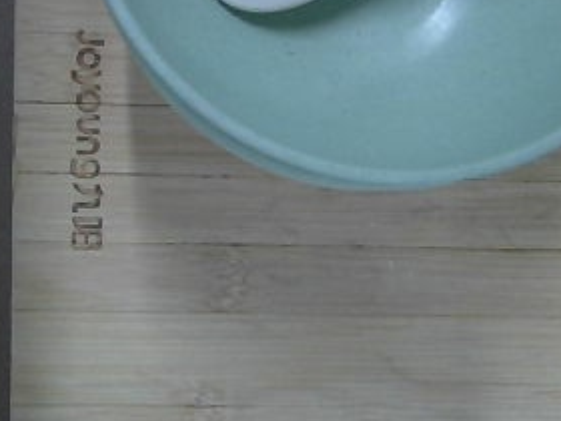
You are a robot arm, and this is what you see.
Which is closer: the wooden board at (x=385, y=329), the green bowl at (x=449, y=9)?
The green bowl.
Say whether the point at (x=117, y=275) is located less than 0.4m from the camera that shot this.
Yes.
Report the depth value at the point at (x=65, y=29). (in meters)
0.290m.
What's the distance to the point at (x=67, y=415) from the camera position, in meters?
0.303m.
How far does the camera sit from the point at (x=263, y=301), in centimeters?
30.5cm.
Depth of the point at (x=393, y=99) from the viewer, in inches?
9.2in.
